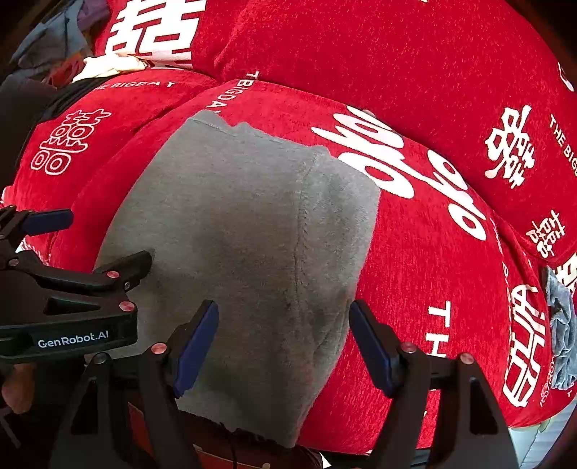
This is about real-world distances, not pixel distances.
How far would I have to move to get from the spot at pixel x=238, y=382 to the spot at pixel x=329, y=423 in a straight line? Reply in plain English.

Around 10.2 centimeters.

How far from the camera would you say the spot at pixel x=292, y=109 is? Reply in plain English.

Estimated at 32.3 centimeters.

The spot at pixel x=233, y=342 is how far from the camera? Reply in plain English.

12.5 centimeters.

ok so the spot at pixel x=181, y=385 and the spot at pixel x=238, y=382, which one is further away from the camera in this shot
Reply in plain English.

My answer is the spot at pixel x=238, y=382.

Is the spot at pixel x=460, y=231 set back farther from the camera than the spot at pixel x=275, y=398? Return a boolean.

true

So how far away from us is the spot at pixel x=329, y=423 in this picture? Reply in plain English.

Estimated at 14.5 centimeters.

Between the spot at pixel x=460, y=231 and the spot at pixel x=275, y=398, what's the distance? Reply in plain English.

Around 34.1 centimeters, point to point.

